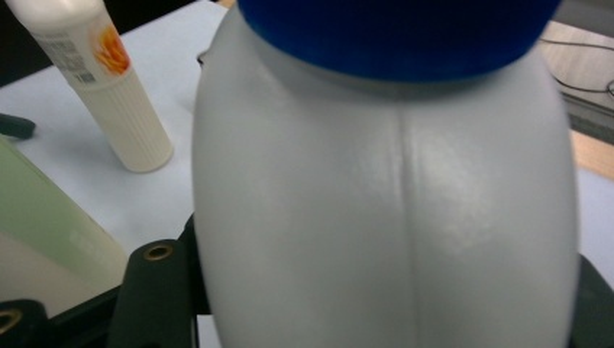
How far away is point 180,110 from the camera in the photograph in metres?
0.404

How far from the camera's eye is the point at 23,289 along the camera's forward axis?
0.192 meters

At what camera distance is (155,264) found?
2.72 inches

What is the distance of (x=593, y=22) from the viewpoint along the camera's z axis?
1.274 m

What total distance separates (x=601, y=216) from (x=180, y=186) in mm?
426

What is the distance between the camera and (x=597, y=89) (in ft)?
4.730

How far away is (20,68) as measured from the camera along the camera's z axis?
1.536 feet

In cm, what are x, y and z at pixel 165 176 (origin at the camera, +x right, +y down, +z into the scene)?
(-15.3, 0.3, 34.1)

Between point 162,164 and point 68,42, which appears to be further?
point 162,164

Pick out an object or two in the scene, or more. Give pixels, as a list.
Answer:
- white bottle [391,202]

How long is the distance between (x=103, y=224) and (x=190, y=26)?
1.238 feet

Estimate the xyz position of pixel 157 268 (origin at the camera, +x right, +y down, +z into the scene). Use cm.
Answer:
(-3.2, 2.1, 6.8)

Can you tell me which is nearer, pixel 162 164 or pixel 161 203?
pixel 161 203

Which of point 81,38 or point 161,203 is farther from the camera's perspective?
point 161,203

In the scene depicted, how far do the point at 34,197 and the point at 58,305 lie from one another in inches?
3.37

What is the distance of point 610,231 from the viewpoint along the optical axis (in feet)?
0.982

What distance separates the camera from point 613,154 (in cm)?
37.7

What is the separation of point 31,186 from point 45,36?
11.0 centimetres
